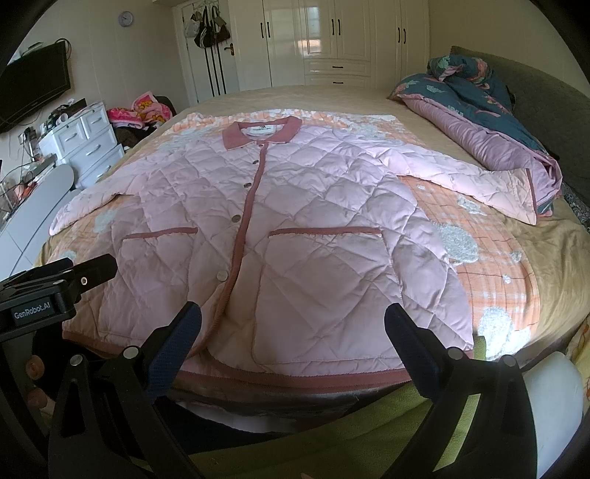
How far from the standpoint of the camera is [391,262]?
21.0cm

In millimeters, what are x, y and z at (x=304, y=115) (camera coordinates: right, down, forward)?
(39, -458, 729)

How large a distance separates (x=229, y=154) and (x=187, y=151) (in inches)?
5.54

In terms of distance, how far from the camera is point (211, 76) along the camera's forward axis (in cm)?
246.4

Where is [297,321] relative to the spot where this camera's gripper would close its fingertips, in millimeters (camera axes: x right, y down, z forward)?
(3, 29, 49)

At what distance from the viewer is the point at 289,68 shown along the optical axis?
2055mm

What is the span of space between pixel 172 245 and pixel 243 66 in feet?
9.027

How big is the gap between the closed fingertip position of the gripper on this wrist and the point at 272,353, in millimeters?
64

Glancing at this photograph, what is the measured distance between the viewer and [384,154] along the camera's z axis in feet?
1.326

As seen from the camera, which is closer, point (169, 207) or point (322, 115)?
point (169, 207)

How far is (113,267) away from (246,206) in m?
0.227

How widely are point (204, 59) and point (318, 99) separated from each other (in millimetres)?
2627

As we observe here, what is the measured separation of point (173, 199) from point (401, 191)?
379 mm

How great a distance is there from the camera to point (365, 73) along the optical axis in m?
2.021

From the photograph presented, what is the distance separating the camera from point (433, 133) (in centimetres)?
65.5

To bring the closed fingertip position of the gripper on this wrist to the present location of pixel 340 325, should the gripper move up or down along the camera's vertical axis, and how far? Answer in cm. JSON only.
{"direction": "down", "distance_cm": 3.0}

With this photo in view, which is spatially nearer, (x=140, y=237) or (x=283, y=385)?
(x=283, y=385)

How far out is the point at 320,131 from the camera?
528mm

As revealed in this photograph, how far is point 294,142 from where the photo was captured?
48.0 cm

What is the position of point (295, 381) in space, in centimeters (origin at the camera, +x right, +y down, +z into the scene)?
(0.2, 10.6, 14.9)

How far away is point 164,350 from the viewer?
6.5 centimetres

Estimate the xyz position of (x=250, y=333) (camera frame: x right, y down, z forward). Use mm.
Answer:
(-36, 78, 181)

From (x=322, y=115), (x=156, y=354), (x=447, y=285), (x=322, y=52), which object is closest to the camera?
(x=156, y=354)

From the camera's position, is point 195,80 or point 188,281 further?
point 195,80

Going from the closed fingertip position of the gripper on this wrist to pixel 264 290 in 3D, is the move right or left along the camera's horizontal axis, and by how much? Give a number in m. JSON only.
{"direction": "left", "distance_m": 0.028}

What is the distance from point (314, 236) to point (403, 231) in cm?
10.5

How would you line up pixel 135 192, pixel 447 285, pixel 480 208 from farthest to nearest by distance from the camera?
pixel 135 192
pixel 480 208
pixel 447 285
